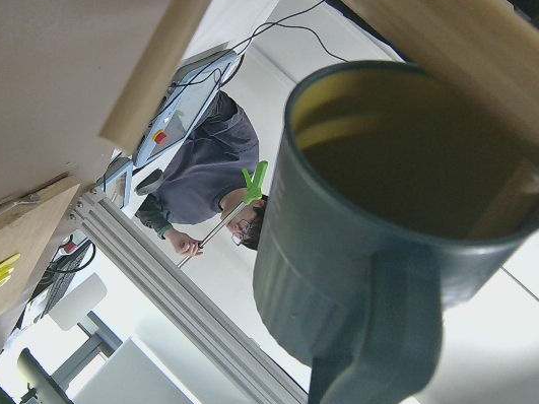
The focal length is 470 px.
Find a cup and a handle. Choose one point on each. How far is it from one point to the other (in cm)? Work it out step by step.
Cup: at (378, 239), depth ≈ 12.1 cm
Handle: at (393, 362), depth ≈ 11.2 cm
Gap across the image ≈ 2.8 cm
Depth gap = 12.1 − 11.2 = 0.9 cm
Total distance = √(gap across the image² + depth gap²) = √(2.8² + 0.9²) = 2.9 cm
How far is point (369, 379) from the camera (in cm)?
11.6
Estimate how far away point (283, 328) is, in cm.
17.3
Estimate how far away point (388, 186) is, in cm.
17.7
